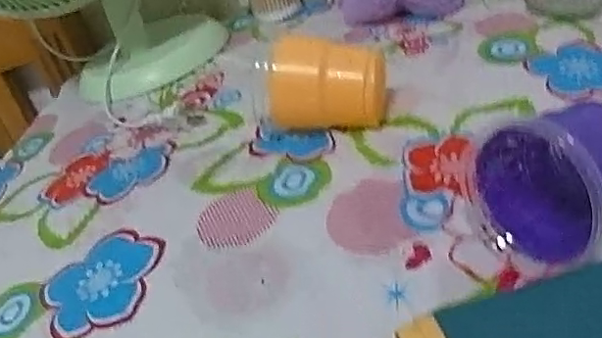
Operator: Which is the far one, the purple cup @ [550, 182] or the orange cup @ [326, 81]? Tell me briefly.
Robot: I'd go with the orange cup.
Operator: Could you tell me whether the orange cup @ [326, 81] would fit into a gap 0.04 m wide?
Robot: No
